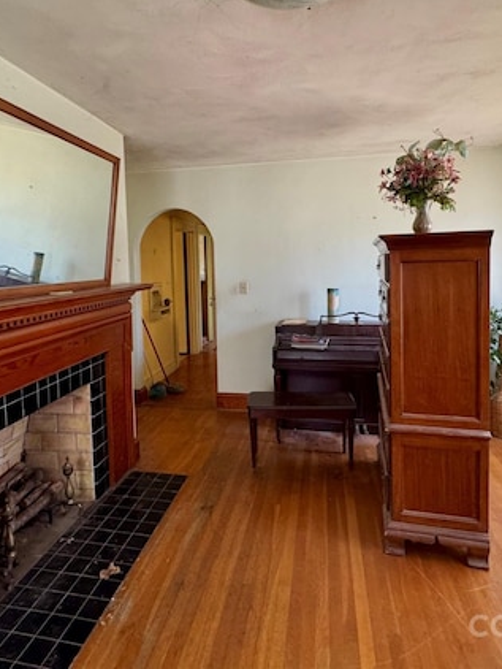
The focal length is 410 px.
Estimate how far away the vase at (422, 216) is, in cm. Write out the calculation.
Edge pixels: (421, 202), (421, 234)
Physical size ≈ 15.9 cm
Apparent size = 234 − 202 = 32 px
Distance from the camera = focal length × physical size / apparent size = 410 × 15.9 / 32 = 203.7 cm
